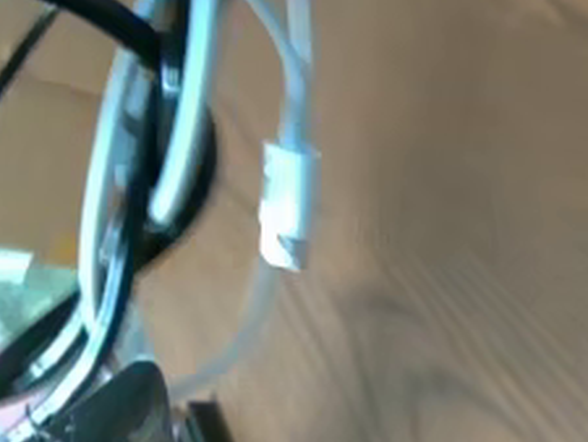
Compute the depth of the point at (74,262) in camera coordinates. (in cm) 104.6 cm
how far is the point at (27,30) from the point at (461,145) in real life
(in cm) 59.5 cm
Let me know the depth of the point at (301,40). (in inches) 27.4 in
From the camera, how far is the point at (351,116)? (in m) 0.601 m
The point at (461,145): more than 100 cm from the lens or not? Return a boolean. false
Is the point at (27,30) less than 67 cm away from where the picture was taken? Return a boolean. false
